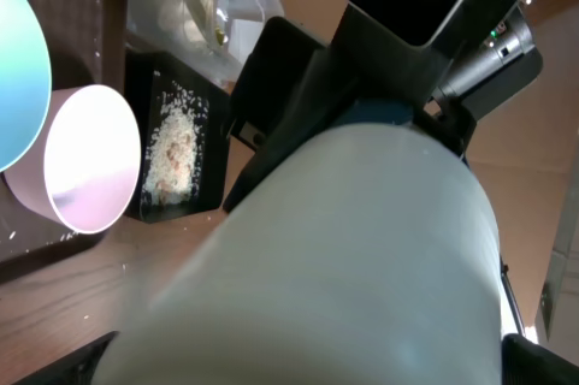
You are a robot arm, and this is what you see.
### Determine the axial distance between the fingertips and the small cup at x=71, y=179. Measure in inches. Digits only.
10.1

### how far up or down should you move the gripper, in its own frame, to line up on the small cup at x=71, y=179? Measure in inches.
down: 2.0

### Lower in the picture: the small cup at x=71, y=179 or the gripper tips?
the gripper tips

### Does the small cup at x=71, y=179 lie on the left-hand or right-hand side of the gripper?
left

